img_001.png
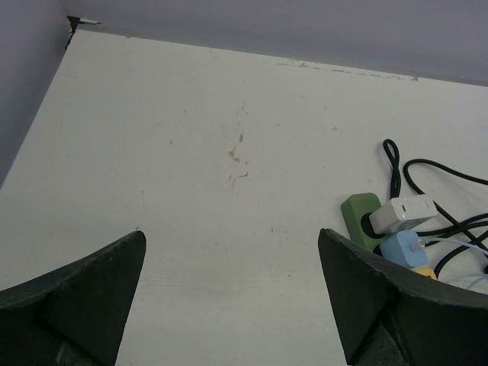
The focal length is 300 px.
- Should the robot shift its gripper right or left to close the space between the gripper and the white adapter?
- right
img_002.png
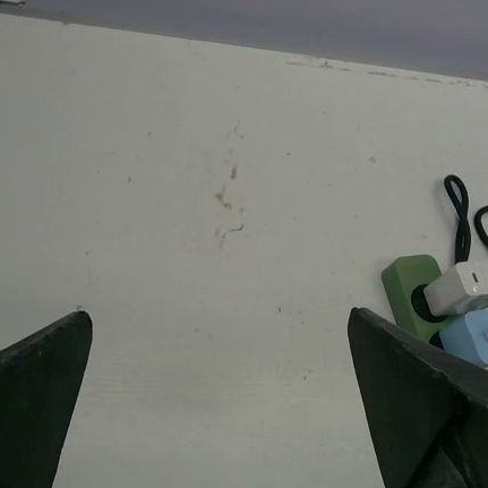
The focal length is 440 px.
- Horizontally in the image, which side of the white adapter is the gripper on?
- left
